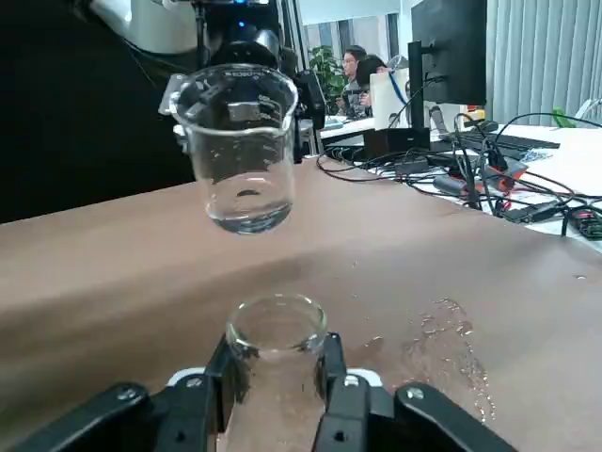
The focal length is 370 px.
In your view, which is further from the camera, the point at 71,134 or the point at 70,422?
the point at 71,134

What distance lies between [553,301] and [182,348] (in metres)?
0.386

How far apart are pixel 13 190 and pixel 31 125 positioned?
0.719 feet

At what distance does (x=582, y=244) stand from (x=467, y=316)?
0.221 m

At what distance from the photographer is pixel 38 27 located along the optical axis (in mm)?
1035

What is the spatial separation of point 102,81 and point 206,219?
66.3 cm

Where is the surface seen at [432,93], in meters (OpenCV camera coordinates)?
(0.419, -0.432, 1.170)

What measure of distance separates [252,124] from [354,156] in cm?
93.1

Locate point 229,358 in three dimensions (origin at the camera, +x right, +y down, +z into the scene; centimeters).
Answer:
(-2.7, 4.8, 13.5)

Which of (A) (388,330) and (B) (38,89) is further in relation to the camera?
(B) (38,89)

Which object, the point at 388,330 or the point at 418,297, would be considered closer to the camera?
the point at 388,330

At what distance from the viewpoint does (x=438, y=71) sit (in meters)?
1.108

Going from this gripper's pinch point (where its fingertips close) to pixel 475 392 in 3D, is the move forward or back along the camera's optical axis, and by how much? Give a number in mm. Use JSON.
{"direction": "forward", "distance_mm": 124}

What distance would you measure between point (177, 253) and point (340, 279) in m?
0.331

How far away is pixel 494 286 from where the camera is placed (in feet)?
1.334

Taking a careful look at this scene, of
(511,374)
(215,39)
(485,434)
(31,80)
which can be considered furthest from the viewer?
(31,80)

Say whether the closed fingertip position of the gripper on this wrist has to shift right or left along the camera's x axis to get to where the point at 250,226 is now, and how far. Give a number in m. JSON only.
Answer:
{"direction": "left", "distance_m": 0.031}

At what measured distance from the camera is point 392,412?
10.0cm

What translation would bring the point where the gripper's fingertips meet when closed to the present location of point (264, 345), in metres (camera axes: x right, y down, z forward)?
(-0.008, -0.003, 0.005)

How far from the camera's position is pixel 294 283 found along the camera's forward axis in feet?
1.597

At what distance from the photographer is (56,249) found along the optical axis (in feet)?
2.640

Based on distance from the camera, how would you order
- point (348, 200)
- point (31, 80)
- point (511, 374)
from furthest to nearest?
point (31, 80) > point (348, 200) > point (511, 374)

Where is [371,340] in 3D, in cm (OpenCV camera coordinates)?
(6.7, 11.0, 35.5)

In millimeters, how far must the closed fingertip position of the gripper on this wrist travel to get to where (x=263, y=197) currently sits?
139

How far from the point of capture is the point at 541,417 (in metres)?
0.251

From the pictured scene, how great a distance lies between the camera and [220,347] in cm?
13.8

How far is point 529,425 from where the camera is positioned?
9.74 inches
